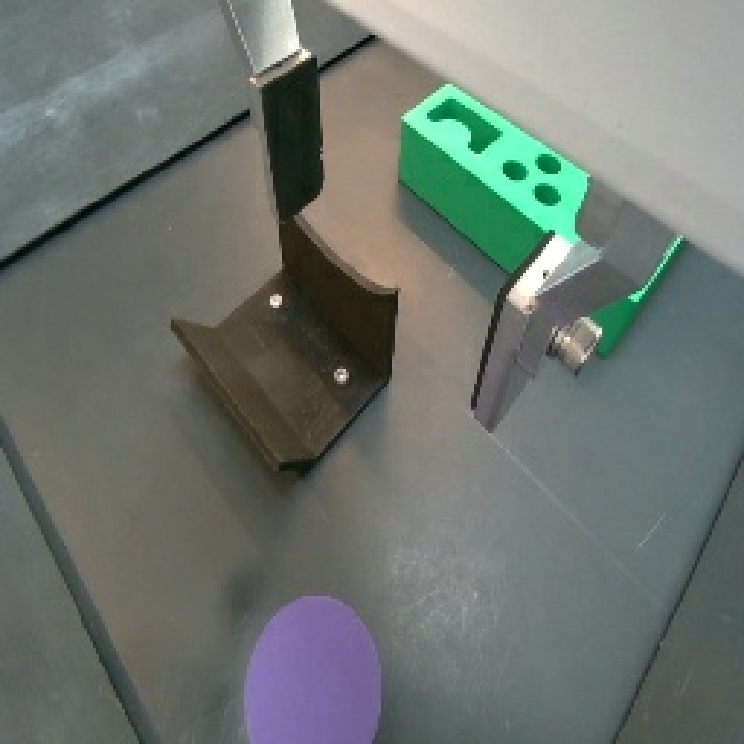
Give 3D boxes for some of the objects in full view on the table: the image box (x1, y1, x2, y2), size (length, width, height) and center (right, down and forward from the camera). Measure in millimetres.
- black plastic holder: [171, 218, 398, 471], [119, 106, 59], [-63, -15, 321] mm

